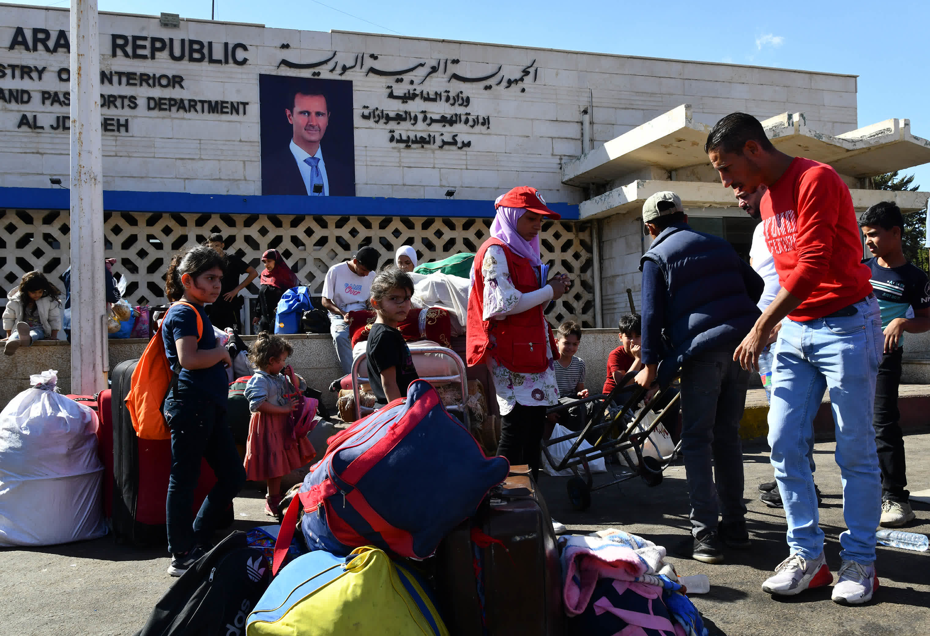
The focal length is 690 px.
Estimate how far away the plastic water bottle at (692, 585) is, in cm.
266.2
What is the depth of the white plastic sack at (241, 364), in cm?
553.1
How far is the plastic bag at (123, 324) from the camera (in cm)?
696.5
